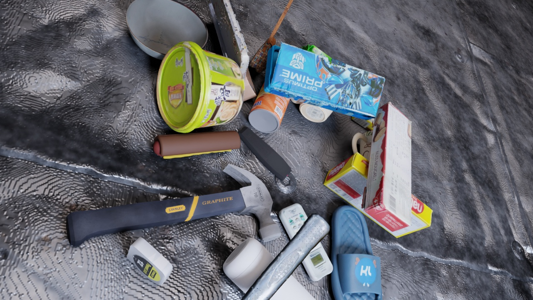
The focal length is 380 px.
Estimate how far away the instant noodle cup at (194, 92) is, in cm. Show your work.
Opposite edges: (188, 41), (188, 132)
Real size across the view ~ 15.4 cm
Size in the image = 132 - 41 = 91 px
Distance = focal length * real size / size in the image = 380 * 15.4 / 91 = 64.3 cm
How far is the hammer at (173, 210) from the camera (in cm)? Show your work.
Opposite edges: (66, 216), (271, 210)
Real size across the view ~ 31.1 cm
Size in the image = sqrt((271 - 66)**2 + (216 - 210)**2) = 205 px
Distance = focal length * real size / size in the image = 380 * 31.1 / 205 = 57.6 cm
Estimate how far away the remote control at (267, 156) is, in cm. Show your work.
Opposite edges: (240, 129), (287, 176)
Real size across the view ~ 12.6 cm
Size in the image = sqrt((287 - 240)**2 + (176 - 129)**2) = 66 px
Distance = focal length * real size / size in the image = 380 * 12.6 / 66 = 72.5 cm
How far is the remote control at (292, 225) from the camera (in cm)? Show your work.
Opposite edges: (287, 206), (323, 277)
Real size across the view ~ 13.9 cm
Size in the image = sqrt((323 - 287)**2 + (277 - 206)**2) = 80 px
Distance = focal length * real size / size in the image = 380 * 13.9 / 80 = 66.0 cm
